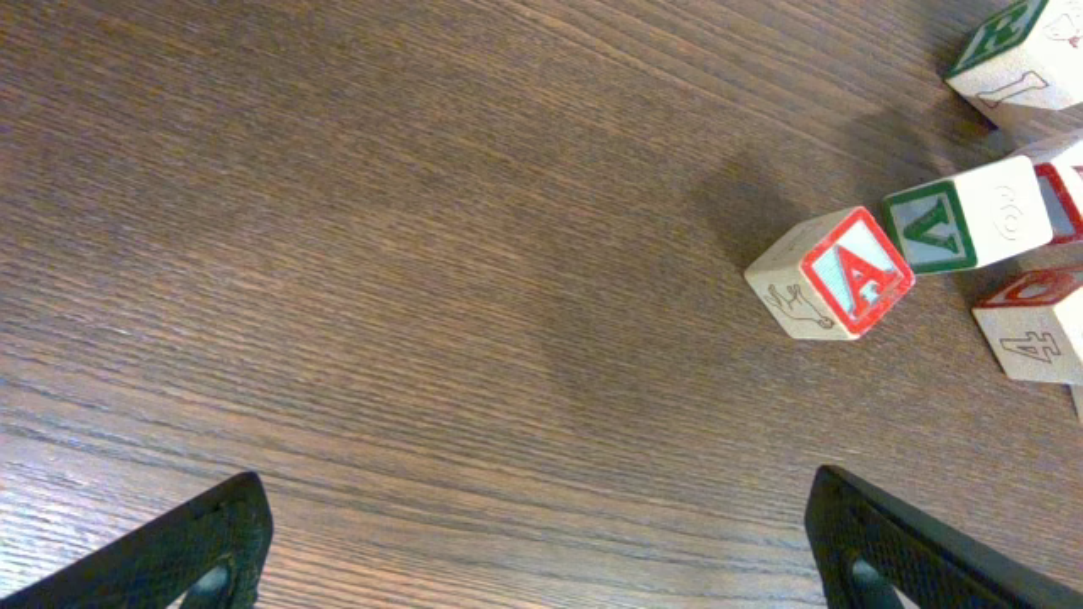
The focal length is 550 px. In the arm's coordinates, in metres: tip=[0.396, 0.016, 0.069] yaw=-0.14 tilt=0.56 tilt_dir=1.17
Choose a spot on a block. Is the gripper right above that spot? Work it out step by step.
Block: at (830, 278)
Where the gripper would land: (499, 433)
Gap right in the image ≈ 0.093 m
Gap up in the image ≈ 0.047 m
Image right, in the arm's axes = (cos(yaw), sin(yaw)) = (cos(-0.14), sin(-0.14)) = (0.990, -0.140)
Image up, in the arm's axes = (-sin(yaw), cos(yaw)) = (0.140, 0.990)
Move = gap right * image right + gap up * image up = 0.093 * (0.990, -0.140) + 0.047 * (0.140, 0.990) = (0.099, 0.034) m
Goal = tip + move = (0.396, 0.016) + (0.099, 0.034) = (0.495, 0.050) m
Length of the move = sqrt(0.099^2 + 0.034^2) = 0.105 m
Lined up (within 0.02 m)? 0.105 >= 0.02, so no
